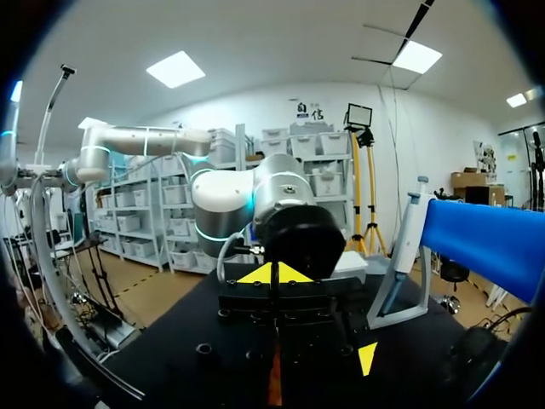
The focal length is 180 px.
### What depth would a depth sensor at the camera report for the spot at (194, 54)? A rough figure will do.
1.39m

### How long would a straight line from the spot at (408, 206) to the spot at (347, 282) be? A rough figure will do.
0.15m

### Estimate the camera's range to the spot at (137, 226). A rough figure will do.
2.47m

### Depth reading at the spot at (176, 106)? A rough figure will do.
2.48m

### What's the z-distance of the spot at (208, 177) from the camera? A rough figure will do.
0.29m

### In this picture, how far from the camera is the spot at (408, 206)? A rough figure will do.
0.21m

### If I drew a straight line from the spot at (176, 106) to the spot at (208, 177), how long would it be? A rough figure will do.
3.15m

### If you measured straight from the spot at (299, 184) to the spot at (194, 54) with a ruler, what would you get? A rough figure will do.
2.19m

